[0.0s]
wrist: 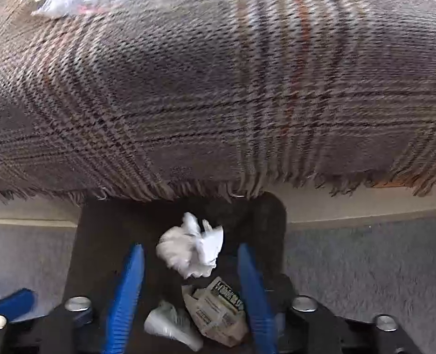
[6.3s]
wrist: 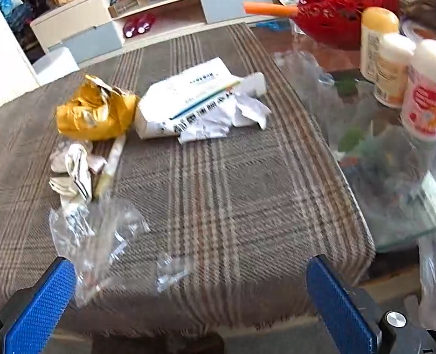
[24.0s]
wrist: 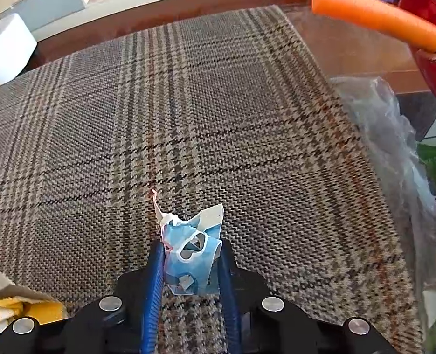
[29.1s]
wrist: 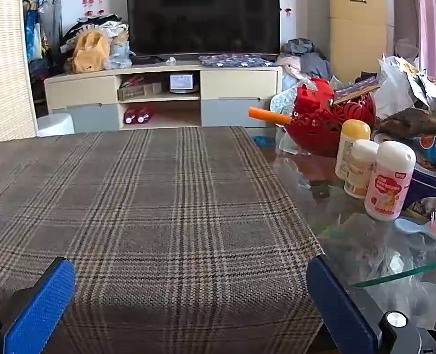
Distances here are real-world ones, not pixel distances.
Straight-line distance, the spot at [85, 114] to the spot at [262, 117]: 1422 mm.
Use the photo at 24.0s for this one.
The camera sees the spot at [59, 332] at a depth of 62 mm.
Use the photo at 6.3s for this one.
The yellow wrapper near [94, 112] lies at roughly 303 mm from the camera.
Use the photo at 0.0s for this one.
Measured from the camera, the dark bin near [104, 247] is 241 mm away.
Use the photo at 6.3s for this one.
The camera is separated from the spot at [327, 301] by 90 mm.
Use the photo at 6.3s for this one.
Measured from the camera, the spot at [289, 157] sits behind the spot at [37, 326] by 218 mm.
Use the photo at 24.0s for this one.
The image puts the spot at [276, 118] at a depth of 189 mm.
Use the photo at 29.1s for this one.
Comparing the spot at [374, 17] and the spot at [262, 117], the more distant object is the spot at [374, 17].
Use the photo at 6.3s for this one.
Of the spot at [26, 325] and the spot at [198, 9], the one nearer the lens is the spot at [26, 325].
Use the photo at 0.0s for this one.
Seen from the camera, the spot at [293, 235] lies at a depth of 434 mm.
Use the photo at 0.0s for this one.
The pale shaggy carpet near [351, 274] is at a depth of 396 mm.
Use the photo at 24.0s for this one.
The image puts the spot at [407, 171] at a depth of 253 mm.
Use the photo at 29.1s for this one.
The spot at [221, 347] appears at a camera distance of 282 mm.
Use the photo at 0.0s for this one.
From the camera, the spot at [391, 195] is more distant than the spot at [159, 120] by 241 mm.
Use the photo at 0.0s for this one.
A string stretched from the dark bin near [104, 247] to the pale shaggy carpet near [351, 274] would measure 359 mm.
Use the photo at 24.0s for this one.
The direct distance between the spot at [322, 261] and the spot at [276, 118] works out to 98 mm.
